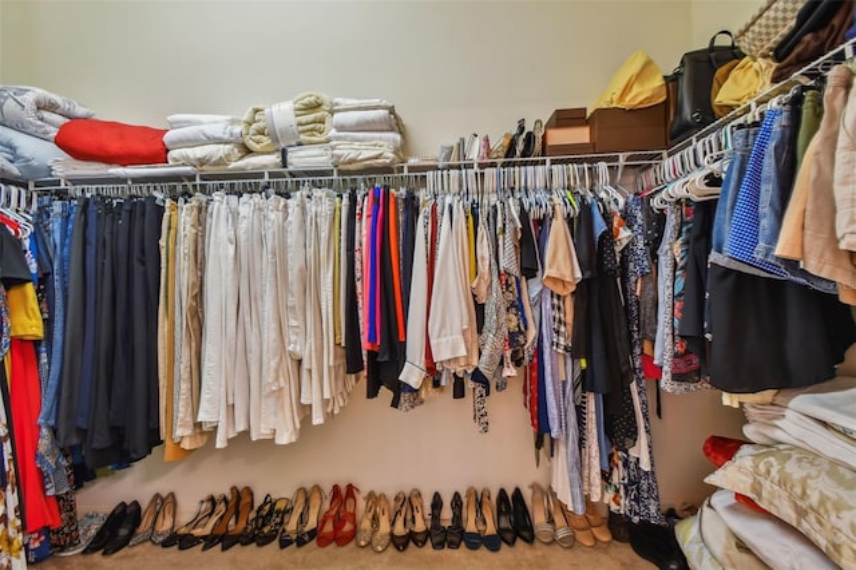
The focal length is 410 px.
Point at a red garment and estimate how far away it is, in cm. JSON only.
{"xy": [30, 435], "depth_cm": 128.5}
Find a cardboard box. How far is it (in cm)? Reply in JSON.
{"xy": [629, 129], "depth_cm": 139.5}
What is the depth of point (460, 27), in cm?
164.0
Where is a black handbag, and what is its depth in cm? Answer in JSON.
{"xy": [697, 86], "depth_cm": 128.5}
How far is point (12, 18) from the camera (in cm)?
164.3
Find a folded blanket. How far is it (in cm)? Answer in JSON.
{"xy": [111, 142], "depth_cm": 142.6}
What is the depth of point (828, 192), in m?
0.793
